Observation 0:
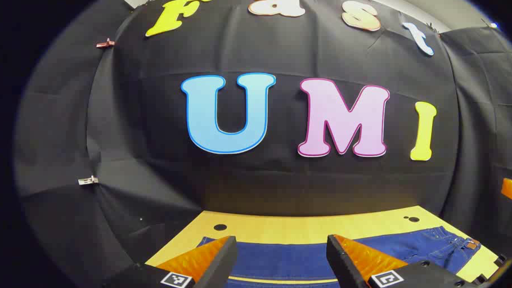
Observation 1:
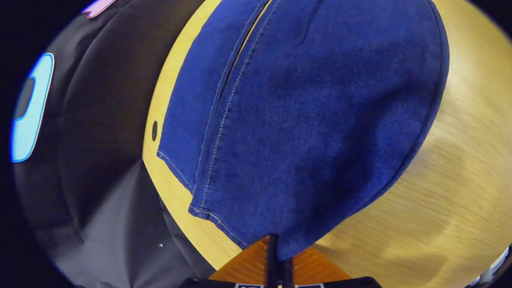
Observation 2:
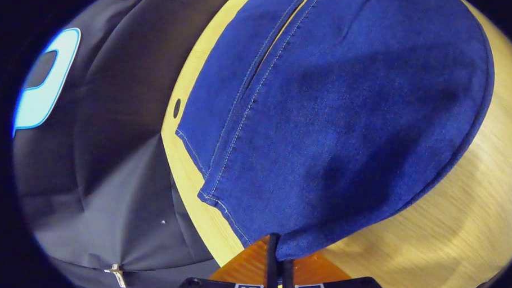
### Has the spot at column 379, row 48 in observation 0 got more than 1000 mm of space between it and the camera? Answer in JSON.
{"estimate": false}

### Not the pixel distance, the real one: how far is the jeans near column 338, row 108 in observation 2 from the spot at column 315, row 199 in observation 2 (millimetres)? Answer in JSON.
{"estimate_mm": 66}

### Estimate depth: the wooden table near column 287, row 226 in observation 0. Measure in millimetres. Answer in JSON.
{"estimate_mm": 615}

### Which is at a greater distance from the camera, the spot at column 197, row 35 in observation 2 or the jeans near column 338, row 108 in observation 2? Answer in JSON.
{"estimate": "spot at column 197, row 35 in observation 2"}

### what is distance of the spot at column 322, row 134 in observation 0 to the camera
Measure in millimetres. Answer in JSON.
{"estimate_mm": 611}

